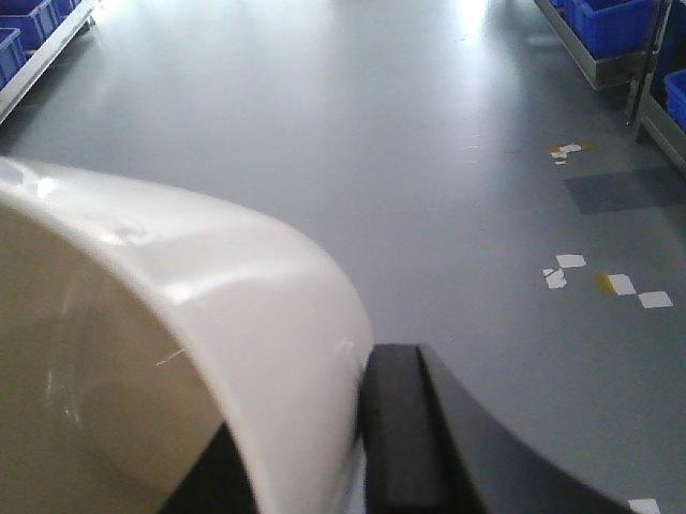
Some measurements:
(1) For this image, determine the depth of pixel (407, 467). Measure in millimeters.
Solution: 86
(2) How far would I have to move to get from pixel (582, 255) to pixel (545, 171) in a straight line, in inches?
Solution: 14.6
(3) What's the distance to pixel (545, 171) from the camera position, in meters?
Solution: 1.702
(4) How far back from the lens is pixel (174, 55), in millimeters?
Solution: 2774
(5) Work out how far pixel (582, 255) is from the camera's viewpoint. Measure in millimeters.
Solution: 1437
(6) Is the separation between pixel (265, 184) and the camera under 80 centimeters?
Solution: No.
